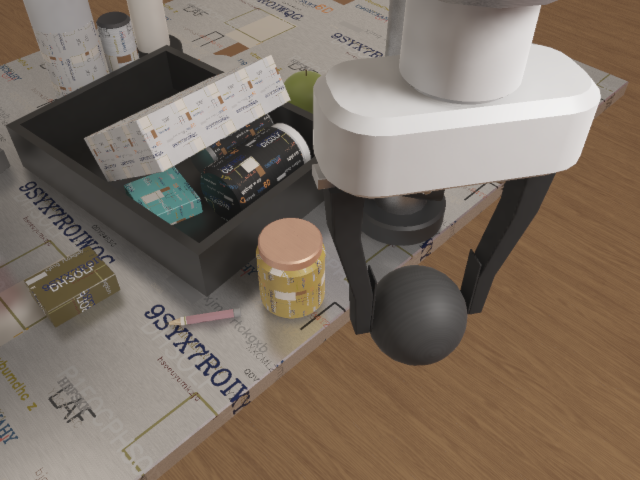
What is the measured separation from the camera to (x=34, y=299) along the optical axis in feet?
2.486

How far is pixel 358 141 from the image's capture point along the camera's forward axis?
0.768ft

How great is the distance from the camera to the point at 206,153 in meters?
0.876

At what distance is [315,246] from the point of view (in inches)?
27.13

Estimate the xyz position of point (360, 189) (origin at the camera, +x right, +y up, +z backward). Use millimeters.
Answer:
(16, 20, -249)

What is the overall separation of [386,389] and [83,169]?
0.912 meters

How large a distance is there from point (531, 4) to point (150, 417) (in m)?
0.578

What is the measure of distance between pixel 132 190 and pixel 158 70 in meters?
0.286

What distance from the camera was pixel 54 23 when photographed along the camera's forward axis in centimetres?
90.2

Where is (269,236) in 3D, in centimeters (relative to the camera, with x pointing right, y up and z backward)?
(-5.7, 0.4, -70.0)

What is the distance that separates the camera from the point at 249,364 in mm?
699

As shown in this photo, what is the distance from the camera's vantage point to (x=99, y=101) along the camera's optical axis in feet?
3.218

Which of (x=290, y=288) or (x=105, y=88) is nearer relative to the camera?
(x=290, y=288)

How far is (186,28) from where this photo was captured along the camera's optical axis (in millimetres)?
1249

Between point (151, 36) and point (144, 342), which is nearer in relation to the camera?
point (144, 342)

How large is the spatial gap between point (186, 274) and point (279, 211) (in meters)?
0.143

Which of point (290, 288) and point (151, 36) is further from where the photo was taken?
point (151, 36)
